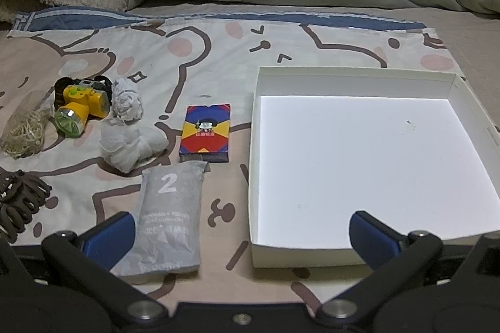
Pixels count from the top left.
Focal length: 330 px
Q: Compared with the spot now at the image centre, does the yellow headlamp slip out of the picture later or earlier when the camera turns right?
A: earlier
Q: Moving sideways at a steady speed, the yellow headlamp would exit the picture slowest by heading which way, right or left?
A: right
